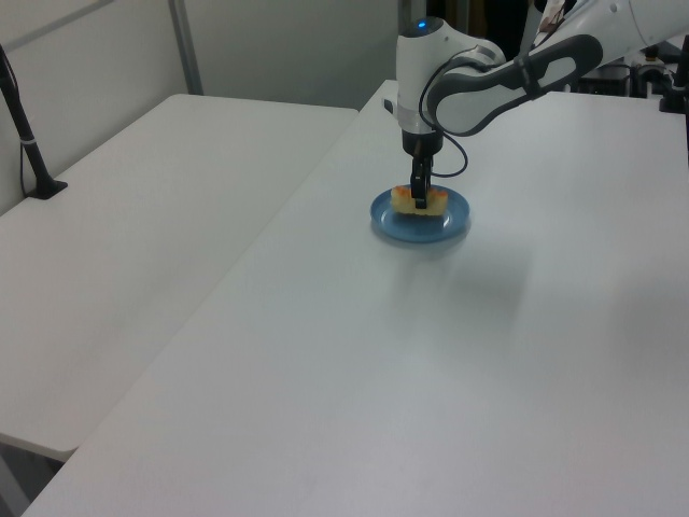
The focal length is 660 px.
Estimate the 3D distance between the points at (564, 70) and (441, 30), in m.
0.213
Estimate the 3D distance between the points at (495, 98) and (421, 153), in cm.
23.5
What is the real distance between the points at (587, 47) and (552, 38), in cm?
5.0
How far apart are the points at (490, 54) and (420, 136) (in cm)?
19.7
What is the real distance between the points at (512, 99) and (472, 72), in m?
0.076
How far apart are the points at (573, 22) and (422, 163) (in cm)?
36.9
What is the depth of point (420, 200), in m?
1.252
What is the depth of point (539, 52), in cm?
91.9
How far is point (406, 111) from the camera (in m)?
1.121
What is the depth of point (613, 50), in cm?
90.5
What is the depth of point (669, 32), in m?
0.879
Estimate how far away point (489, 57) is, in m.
1.026
